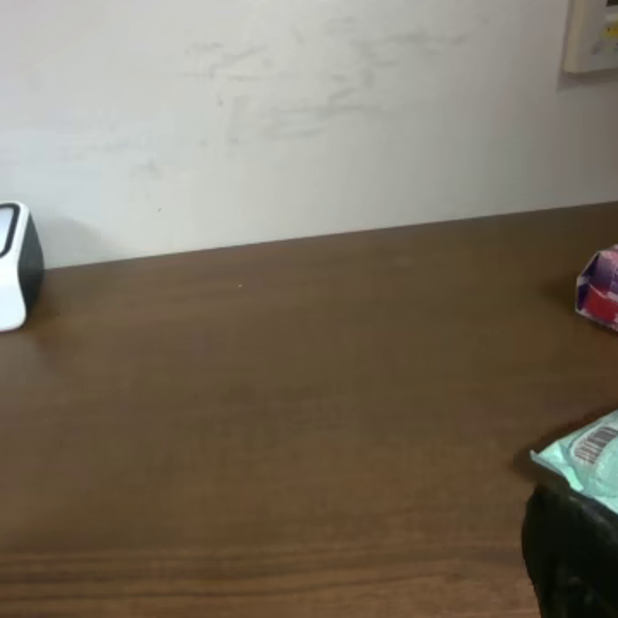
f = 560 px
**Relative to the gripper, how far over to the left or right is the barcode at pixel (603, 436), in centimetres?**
18.3 right

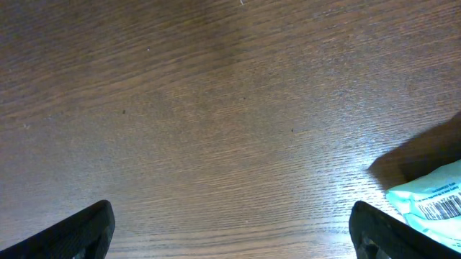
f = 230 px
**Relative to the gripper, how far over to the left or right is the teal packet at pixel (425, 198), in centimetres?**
13.3 right

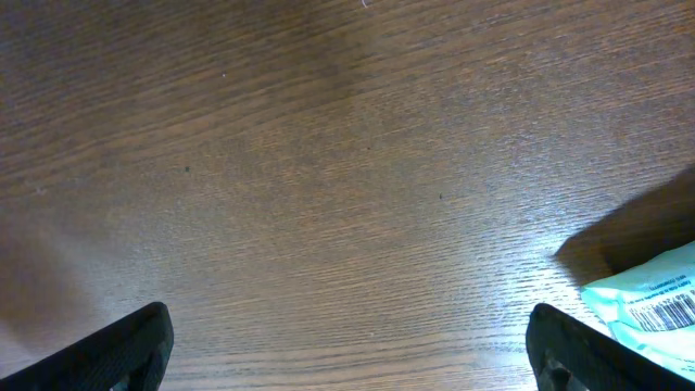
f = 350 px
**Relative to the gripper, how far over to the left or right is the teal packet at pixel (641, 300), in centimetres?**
13.4 right

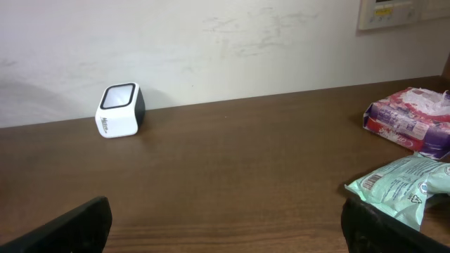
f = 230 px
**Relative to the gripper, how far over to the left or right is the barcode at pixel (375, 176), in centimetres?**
18.6 right

